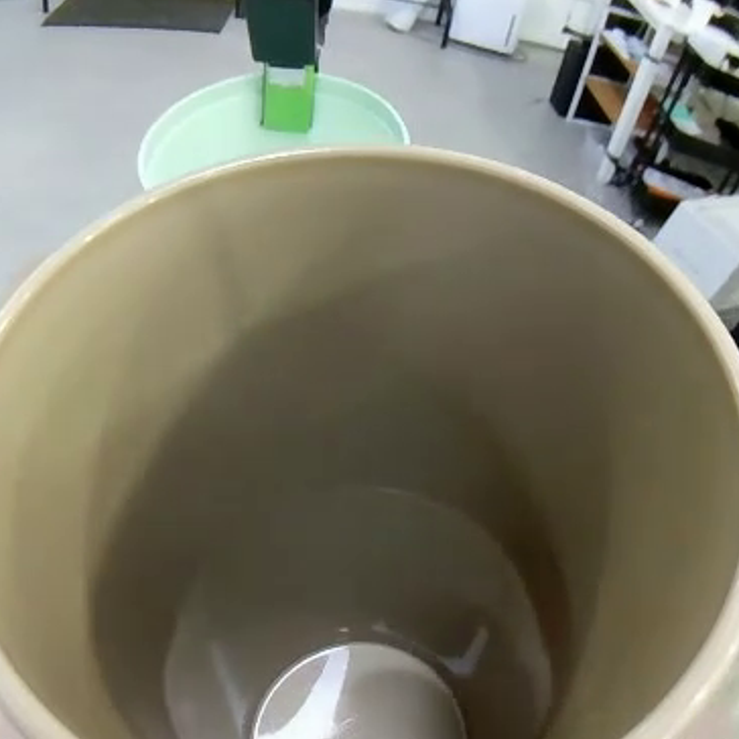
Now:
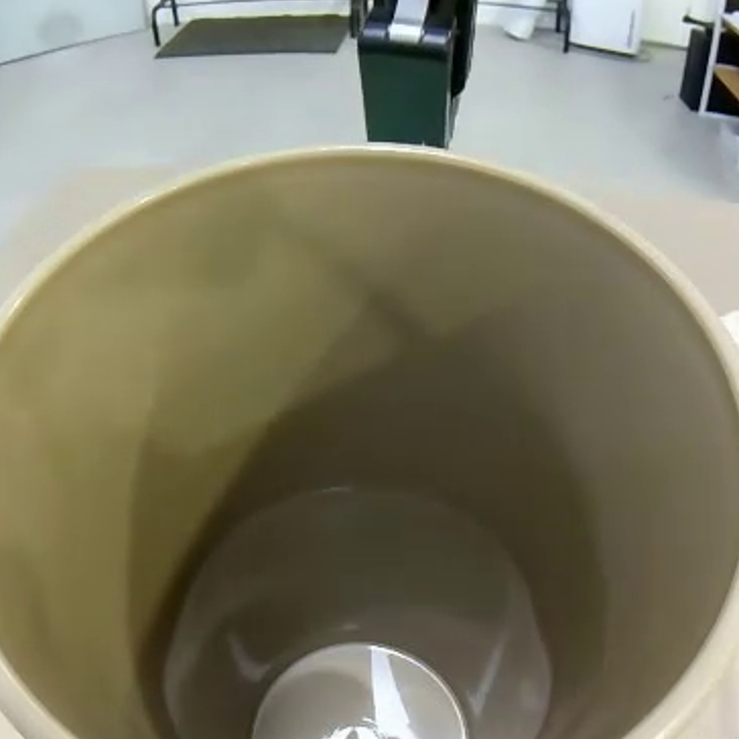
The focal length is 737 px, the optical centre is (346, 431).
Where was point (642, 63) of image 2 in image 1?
[517, 63]
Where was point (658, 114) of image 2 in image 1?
[527, 117]
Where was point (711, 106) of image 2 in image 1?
[579, 113]
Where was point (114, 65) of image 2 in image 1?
[2, 30]
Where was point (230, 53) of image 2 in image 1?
[117, 26]
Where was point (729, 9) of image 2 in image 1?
[610, 26]
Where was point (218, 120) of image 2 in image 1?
[103, 99]
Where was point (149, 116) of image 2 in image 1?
[35, 89]
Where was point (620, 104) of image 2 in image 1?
[492, 106]
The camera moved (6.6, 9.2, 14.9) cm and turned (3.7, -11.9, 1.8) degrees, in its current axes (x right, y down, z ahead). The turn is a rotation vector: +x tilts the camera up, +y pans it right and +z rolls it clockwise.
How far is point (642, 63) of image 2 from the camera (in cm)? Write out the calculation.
Same point in image 1: (517, 63)
Lens distortion: too large to triangulate
Depth by eye ≈ 301.3 cm
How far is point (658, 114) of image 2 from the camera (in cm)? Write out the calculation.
Same point in image 1: (527, 117)
Lens distortion: too large to triangulate
Depth by eye ≈ 260.9 cm
